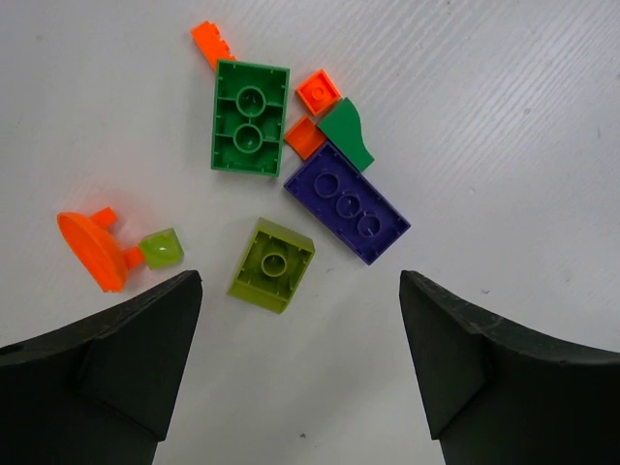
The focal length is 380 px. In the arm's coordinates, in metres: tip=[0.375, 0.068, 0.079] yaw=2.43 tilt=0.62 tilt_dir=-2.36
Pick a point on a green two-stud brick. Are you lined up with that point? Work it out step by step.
Green two-stud brick: pixel (250, 117)
Going straight down, the gripper lands at: (296, 245)
Gap right in the picture ≈ -0.020 m
Gap up in the picture ≈ 0.062 m
Picture right, in the arm's axes = (cos(yaw), sin(yaw)) = (cos(2.43), sin(2.43)) = (-0.757, 0.653)
Picture up, in the arm's axes = (-sin(yaw), cos(yaw)) = (-0.653, -0.757)
Move = gap right × picture right + gap up × picture up = -0.020 × (-0.757, 0.653) + 0.062 × (-0.653, -0.757) = (-0.025, -0.060) m
New position = tip + move = (0.375, 0.068) + (-0.025, -0.060) = (0.350, 0.008) m
Length of the move = √((-0.025)² + (-0.060)²) = 0.065 m
Lined up (within 0.02 m)? 0.065 ≥ 0.02, so no
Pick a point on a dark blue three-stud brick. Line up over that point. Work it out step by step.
Dark blue three-stud brick: pixel (347, 204)
Going straight down, the gripper lands at: (296, 245)
Gap right in the picture ≈ 0.027 m
Gap up in the picture ≈ 0.018 m
Picture right, in the arm's axes = (cos(yaw), sin(yaw)) = (cos(2.43), sin(2.43)) = (-0.757, 0.653)
Picture up, in the arm's axes = (-sin(yaw), cos(yaw)) = (-0.653, -0.757)
Move = gap right × picture right + gap up × picture up = 0.027 × (-0.757, 0.653) + 0.018 × (-0.653, -0.757) = (-0.032, 0.004) m
New position = tip + move = (0.375, 0.068) + (-0.032, 0.004) = (0.343, 0.072) m
Length of the move = √((-0.032)² + 0.004²) = 0.032 m
Lined up before moving (within 0.02 m)? 0.032 ≥ 0.02, so no
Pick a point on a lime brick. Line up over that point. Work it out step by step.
Lime brick: pixel (272, 263)
Going straight down, the gripper lands at: (296, 245)
Gap right in the picture ≈ -0.013 m
Gap up in the picture ≈ -0.011 m
Picture right, in the arm's axes = (cos(yaw), sin(yaw)) = (cos(2.43), sin(2.43)) = (-0.757, 0.653)
Picture up, in the arm's axes = (-sin(yaw), cos(yaw)) = (-0.653, -0.757)
Move = gap right × picture right + gap up × picture up = -0.013 × (-0.757, 0.653) + (-0.011) × (-0.653, -0.757) = (0.017, 0.000) m
New position = tip + move = (0.375, 0.068) + (0.017, 0.000) = (0.392, 0.068) m
Length of the move = √(0.017² + 0.000²) = 0.017 m
Lined up before moving (within 0.02 m)? 0.017 < 0.02, so yes
